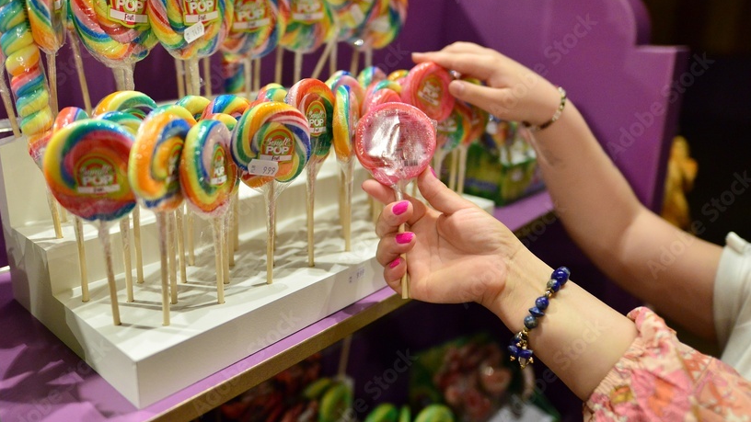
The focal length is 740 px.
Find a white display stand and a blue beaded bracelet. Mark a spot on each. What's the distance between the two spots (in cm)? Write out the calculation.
White display stand: at (198, 307), depth: about 50.5 cm
Blue beaded bracelet: at (535, 314), depth: about 51.9 cm
Difference in the image plane: about 23.5 cm
Depth difference = 51.9 - 50.5 = 1.4 cm
Straight-line distance = sqrt(difference in the image plane^2 + depth difference^2) = sqrt(23.5^2 + 1.4^2) = 23.5 cm
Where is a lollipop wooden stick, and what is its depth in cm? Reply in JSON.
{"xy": [402, 230], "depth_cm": 55.9}
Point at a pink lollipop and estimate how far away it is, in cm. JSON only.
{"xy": [395, 148], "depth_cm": 54.3}
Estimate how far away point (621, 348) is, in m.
0.506
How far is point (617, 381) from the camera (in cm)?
49.5
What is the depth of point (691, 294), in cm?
67.1
